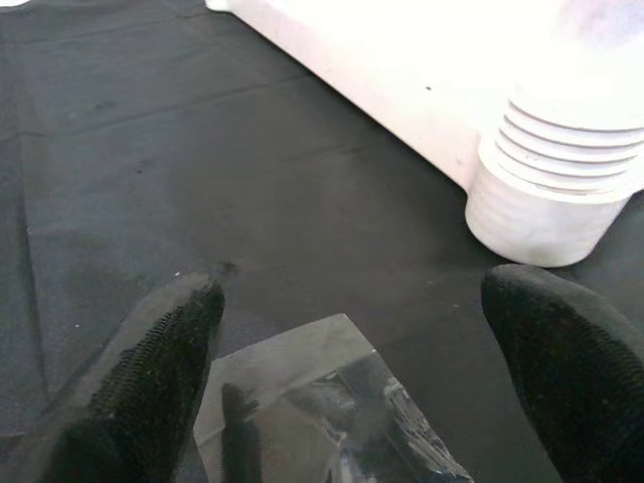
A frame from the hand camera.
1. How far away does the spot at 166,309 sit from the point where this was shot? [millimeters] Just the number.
77
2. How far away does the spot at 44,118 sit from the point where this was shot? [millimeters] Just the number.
316
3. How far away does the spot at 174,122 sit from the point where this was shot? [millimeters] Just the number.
309
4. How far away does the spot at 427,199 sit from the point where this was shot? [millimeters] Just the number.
237
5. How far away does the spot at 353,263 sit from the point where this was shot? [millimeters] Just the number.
203
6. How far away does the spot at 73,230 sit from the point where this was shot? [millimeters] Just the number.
221
